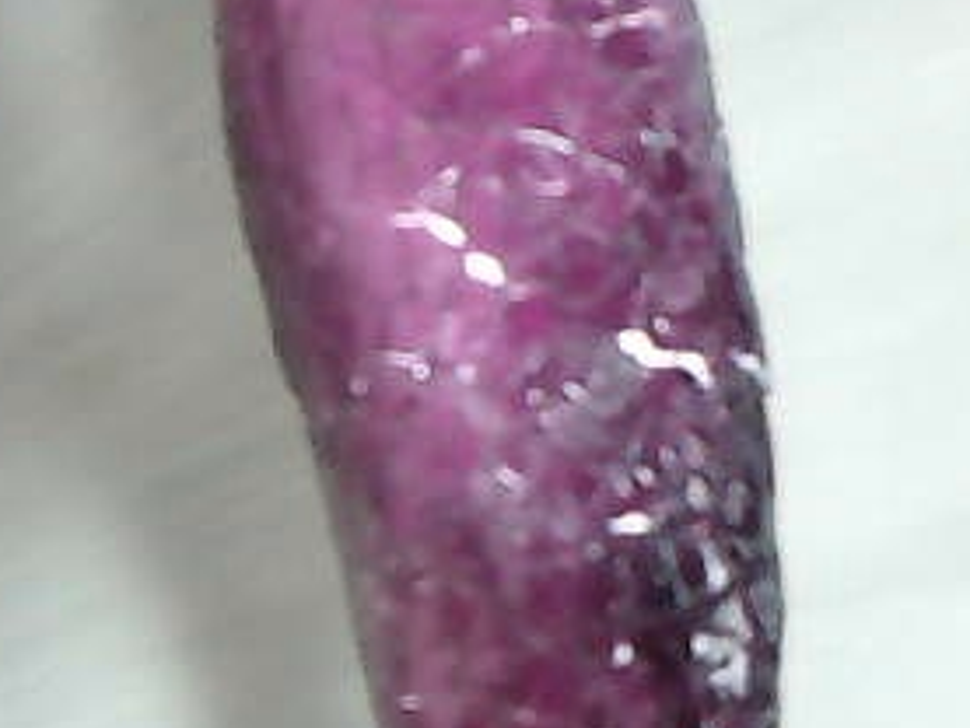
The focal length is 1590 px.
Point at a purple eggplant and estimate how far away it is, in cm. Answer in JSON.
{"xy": [474, 124], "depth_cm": 9.1}
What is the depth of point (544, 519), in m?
0.095
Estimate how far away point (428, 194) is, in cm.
9.1
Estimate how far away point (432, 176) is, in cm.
9.1
